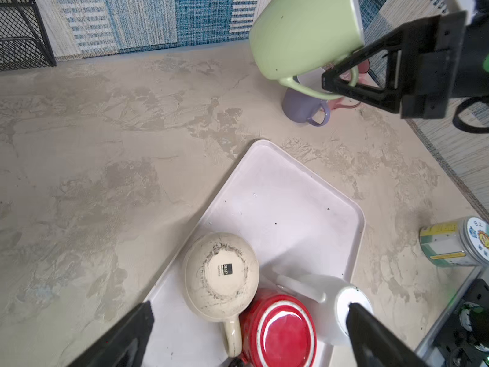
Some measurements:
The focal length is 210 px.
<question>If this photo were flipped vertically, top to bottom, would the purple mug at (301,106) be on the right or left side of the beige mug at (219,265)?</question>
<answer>Right</answer>
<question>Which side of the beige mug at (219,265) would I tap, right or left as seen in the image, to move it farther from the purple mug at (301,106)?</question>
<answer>Right</answer>
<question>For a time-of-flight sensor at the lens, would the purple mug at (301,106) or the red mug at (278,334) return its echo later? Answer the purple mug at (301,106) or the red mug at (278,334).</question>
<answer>The purple mug</answer>
